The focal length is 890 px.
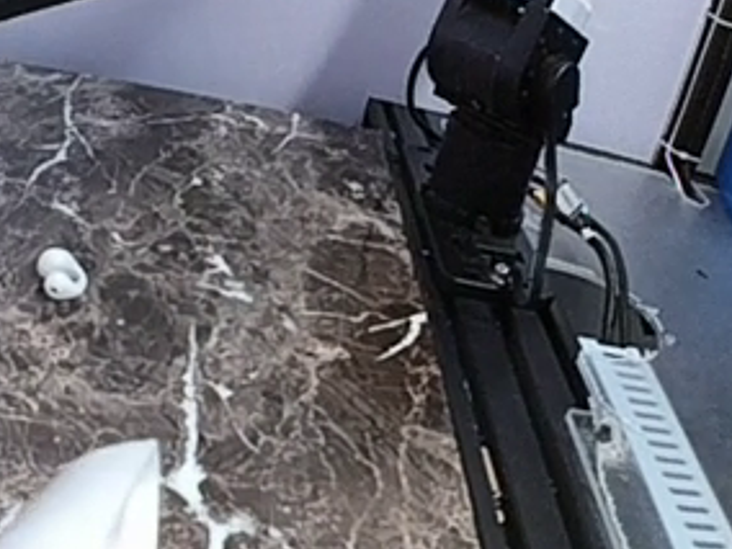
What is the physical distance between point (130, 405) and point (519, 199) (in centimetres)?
28.9

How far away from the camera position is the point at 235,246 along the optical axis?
46.9 cm

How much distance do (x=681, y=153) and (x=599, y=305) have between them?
334 mm

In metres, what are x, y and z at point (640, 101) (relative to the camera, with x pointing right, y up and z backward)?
(0.255, 0.156, -0.780)

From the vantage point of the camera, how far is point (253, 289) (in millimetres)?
434

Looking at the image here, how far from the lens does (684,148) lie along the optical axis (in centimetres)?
78.9

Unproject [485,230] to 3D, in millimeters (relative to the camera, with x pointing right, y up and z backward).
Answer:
(73, 26, -534)

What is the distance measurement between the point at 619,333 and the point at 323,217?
188 millimetres

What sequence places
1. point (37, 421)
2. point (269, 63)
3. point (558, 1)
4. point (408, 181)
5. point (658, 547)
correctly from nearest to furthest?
point (37, 421) < point (658, 547) < point (558, 1) < point (408, 181) < point (269, 63)

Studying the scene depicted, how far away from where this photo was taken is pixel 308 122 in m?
0.66

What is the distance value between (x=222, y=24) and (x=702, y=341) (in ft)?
1.48

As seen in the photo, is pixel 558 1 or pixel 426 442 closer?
pixel 426 442

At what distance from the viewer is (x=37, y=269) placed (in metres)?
0.40

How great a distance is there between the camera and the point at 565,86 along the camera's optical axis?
18.88 inches

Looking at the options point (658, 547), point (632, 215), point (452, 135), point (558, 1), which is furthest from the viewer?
point (632, 215)

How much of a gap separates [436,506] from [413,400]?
65 mm

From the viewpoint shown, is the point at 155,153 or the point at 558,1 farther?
the point at 155,153

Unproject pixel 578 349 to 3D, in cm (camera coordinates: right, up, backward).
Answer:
(11.5, -4.0, -46.9)

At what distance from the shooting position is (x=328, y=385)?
385 mm

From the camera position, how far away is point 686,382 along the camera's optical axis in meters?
0.47

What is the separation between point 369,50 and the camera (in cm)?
73.4

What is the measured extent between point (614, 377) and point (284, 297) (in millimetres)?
176

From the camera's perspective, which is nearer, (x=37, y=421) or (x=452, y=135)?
(x=37, y=421)
